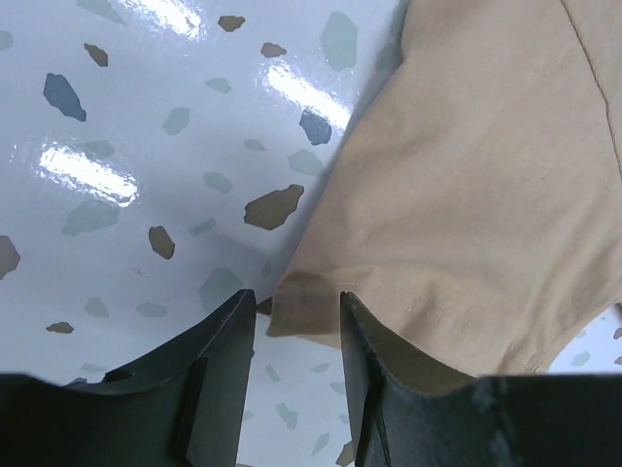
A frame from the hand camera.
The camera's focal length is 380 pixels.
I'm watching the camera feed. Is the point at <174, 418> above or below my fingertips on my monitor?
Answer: below
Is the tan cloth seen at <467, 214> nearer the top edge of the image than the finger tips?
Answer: yep
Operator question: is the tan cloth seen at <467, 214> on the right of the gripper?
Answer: yep
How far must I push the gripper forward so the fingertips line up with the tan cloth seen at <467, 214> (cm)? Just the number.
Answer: 4.8
